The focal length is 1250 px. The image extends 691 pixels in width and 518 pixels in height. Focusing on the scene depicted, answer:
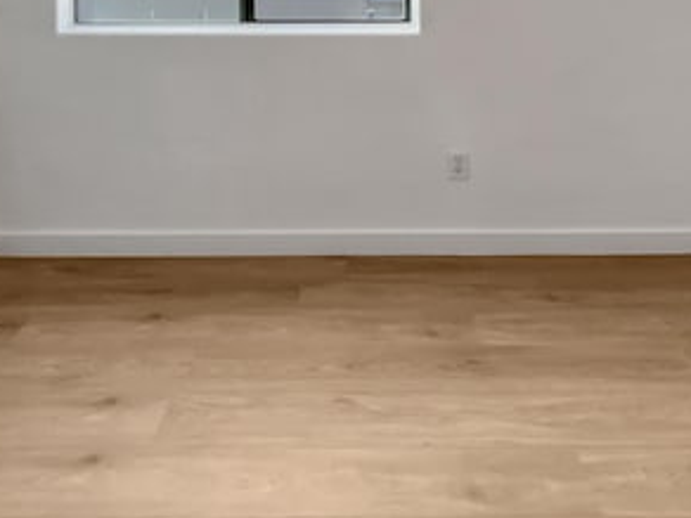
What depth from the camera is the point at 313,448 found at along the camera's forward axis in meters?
2.92

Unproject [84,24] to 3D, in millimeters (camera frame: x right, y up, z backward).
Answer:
(-1055, 944, -4991)

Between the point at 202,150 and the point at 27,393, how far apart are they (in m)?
1.76

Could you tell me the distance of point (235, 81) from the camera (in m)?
4.84

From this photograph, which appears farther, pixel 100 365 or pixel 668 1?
pixel 668 1

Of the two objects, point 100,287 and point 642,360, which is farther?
point 100,287

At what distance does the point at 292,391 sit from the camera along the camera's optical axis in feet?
10.9

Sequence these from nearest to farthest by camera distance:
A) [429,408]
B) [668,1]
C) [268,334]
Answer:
[429,408] → [268,334] → [668,1]

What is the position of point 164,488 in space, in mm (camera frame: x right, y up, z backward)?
(-383, -483, -2700)

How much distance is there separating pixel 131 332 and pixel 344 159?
1.33m

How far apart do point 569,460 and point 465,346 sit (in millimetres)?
934

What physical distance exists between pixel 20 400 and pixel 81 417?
8.8 inches

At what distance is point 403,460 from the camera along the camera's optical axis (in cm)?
284

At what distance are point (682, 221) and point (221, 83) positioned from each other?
189 cm

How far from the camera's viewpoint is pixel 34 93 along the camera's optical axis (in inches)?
190

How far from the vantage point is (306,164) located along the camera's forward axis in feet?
16.0

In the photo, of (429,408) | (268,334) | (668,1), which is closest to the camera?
(429,408)

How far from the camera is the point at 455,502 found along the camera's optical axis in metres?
2.61

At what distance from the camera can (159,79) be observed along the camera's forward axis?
483cm

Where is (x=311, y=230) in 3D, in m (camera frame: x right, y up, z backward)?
(-0.13, 0.11, -4.92)

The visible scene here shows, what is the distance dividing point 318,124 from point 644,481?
8.17 ft

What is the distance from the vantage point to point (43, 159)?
488 cm

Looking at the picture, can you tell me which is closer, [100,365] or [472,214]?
[100,365]
